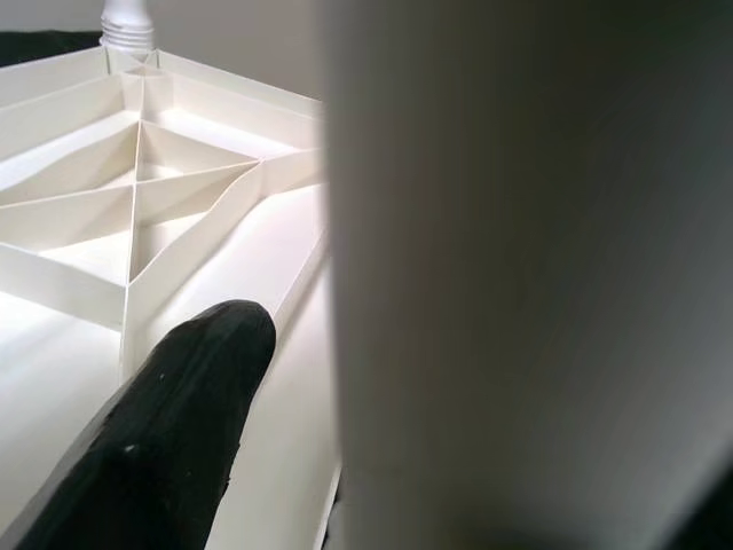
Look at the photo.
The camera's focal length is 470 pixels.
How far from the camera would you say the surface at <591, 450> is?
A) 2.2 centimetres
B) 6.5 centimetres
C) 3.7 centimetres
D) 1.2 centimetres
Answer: B)
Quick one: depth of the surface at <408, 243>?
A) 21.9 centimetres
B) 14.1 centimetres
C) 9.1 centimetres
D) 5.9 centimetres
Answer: D)
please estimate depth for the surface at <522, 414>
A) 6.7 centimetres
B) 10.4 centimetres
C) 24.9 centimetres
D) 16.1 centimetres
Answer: A)
